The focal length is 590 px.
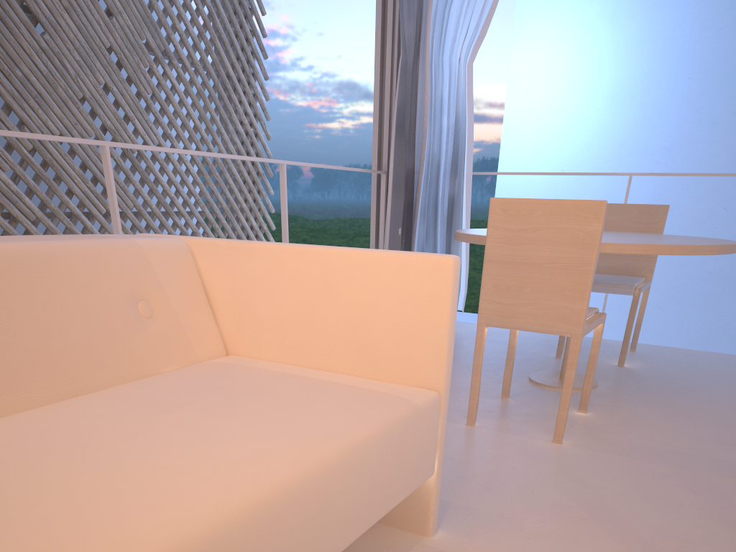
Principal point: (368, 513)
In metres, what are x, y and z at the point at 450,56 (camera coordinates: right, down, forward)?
(0.25, -1.40, 1.81)

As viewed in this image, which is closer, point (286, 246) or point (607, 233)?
point (286, 246)

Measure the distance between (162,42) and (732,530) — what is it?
371 cm

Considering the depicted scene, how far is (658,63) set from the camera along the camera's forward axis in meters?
6.29

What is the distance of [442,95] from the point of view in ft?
6.09

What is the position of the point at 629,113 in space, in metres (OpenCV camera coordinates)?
(2.91, -4.45, 6.58)

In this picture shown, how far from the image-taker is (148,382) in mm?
669

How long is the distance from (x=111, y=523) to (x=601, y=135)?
27.0ft

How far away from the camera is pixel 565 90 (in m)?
6.79

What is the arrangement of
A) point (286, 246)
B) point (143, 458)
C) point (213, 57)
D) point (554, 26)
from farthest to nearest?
1. point (554, 26)
2. point (213, 57)
3. point (286, 246)
4. point (143, 458)

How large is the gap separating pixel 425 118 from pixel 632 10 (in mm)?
6463

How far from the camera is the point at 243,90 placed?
3858 millimetres

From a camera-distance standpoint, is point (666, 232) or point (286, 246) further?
point (666, 232)

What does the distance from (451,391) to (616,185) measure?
7062 mm

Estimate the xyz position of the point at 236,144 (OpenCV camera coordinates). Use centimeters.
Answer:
(-84, -237, 379)

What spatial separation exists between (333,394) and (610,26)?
8117 millimetres

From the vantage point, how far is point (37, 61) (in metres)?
2.51

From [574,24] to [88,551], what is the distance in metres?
8.55

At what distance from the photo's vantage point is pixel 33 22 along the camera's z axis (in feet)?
8.27

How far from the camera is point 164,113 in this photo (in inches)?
127

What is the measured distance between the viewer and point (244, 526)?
43 cm

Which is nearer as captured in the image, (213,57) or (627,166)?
(213,57)

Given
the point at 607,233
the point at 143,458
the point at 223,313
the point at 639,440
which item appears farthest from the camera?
the point at 607,233
